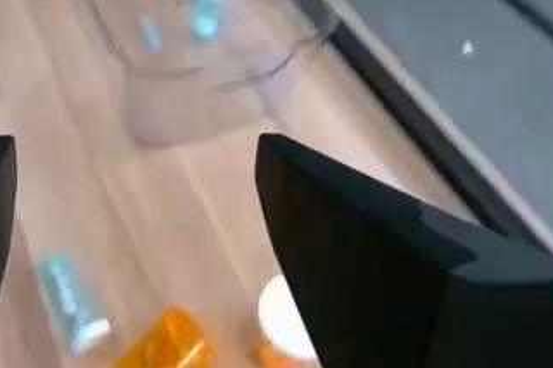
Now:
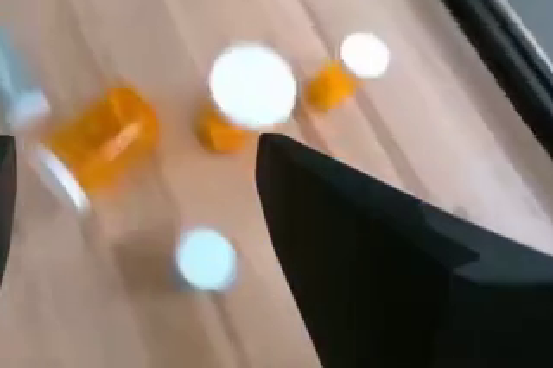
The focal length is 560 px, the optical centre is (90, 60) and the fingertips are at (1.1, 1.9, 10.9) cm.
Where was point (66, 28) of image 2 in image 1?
[121, 249]
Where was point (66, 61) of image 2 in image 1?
[123, 283]
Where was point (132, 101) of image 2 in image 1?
[186, 324]
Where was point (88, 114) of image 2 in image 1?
[146, 338]
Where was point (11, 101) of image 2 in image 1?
[75, 327]
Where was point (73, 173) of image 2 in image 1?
out of view
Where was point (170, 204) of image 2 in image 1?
out of view
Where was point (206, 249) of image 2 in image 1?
out of view
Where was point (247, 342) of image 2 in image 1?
out of view
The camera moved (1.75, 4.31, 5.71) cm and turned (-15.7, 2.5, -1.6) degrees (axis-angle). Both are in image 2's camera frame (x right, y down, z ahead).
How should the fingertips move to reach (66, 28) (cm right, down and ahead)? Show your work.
Same point in image 1: (121, 249)
Lens distortion: small
Corrected for the turn = (121, 249) rotated by (15.7, -2.5, 1.6) degrees = (92, 89)
Disparity in y = 89 - 28 = 61 px
Pixels from centre = 89 - 60 = 29 px
Depth = (focal length × move down - pixels from centre × move ahead) / disparity = (560 × 4.31 - 29 × 5.71) / 61 = (2413.6 - 165.59) / 61 = 2248.01 / 61 = 36.9 cm
Right of the camera = (x - centre x) × depth / focal length = (66 - 90) × 36.9 / 560 = -1.6 cm
Down from the camera = (y - centre y) × depth / focal length = (28 - 60) × 36.9 / 560 = -2.1 cm
Offset = (right, down, depth) - fingertips = (-1.6, -2.1, 36.9) - (1.1, 1.9, 10.9) = (-2.7, -4.0, 26.0) cm
Between the fingers? no
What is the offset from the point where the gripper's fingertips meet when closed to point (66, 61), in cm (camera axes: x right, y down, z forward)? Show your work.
Same point in image 1: (123, 283)
Lens distortion: small
Corrected for the turn = (123, 283) rotated by (15.7, -2.5, 1.6) degrees = (93, 119)
Disparity in y = 119 - 61 = 58 px
Pixels from centre = 119 - 60 = 59 px
Depth = (focal length × move down - pixels from centre × move ahead) / disparity = (560 × 4.31 - 59 × 5.71) / 58 = (2413.6 - 336.89) / 58 = 2076.71 / 58 = 35.8 cm
Right of the camera = (x - centre x) × depth / focal length = (66 - 90) × 35.8 / 560 = -1.5 cm
Down from the camera = (y - centre y) × depth / focal length = (61 - 60) × 35.8 / 560 = 0.1 cm
Offset = (right, down, depth) - fingertips = (-1.5, 0.1, 35.8) - (1.1, 1.9, 10.9) = (-2.6, -1.8, 24.9) cm
Between the fingers? no
